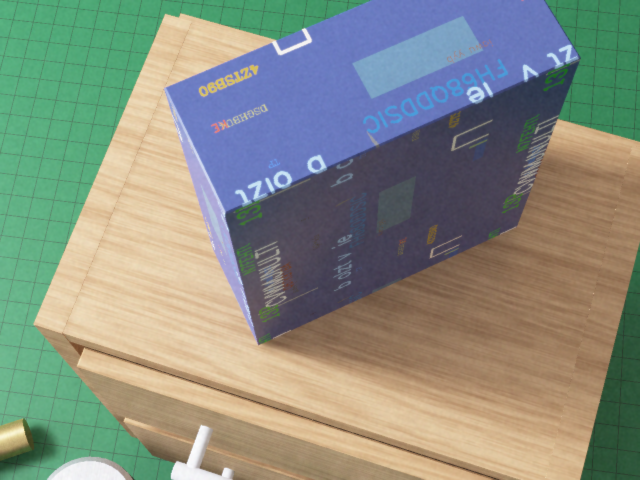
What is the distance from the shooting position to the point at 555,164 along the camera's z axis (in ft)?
2.26

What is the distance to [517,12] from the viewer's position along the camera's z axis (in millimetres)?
499

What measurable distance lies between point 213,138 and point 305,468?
0.33 metres

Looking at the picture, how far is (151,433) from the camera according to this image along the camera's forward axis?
32.49 inches

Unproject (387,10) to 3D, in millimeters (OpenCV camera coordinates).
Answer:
(28, -96, 501)

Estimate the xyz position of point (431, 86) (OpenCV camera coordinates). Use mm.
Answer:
(46, -63, 488)

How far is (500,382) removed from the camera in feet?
2.12

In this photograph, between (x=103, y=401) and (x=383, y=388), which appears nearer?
(x=383, y=388)

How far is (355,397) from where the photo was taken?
2.112 ft

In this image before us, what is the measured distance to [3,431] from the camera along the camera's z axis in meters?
0.94

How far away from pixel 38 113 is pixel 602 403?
1.804 feet

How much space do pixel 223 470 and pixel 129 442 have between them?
0.11 metres

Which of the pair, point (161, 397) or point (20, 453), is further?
point (20, 453)

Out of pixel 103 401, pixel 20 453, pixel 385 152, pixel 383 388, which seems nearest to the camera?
pixel 385 152

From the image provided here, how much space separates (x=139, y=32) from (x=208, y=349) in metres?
0.52

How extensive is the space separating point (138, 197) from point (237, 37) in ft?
0.39

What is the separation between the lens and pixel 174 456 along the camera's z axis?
35.43 inches

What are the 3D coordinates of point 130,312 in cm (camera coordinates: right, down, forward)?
(-10.5, 4.0, 66.3)

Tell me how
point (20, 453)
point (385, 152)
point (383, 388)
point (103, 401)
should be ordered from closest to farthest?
point (385, 152)
point (383, 388)
point (103, 401)
point (20, 453)

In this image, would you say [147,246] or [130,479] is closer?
[147,246]

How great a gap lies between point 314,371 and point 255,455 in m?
0.14

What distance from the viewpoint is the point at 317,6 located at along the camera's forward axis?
1100mm

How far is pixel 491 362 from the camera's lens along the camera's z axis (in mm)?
649
